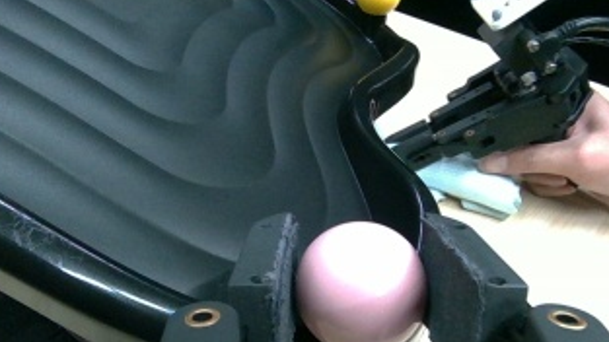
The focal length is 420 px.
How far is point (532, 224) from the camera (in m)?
0.32
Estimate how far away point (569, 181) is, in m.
0.32
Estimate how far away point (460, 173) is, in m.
0.32
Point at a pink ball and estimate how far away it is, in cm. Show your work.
Position in the image: (360, 286)
Edge pixels: (296, 291), (425, 291)
Span in the image = 425 - 296 = 129 px
Real span ≈ 2.8 cm
Depth = focal length · real span / span in the image = 420 · 2.8 / 129 = 9.1 cm
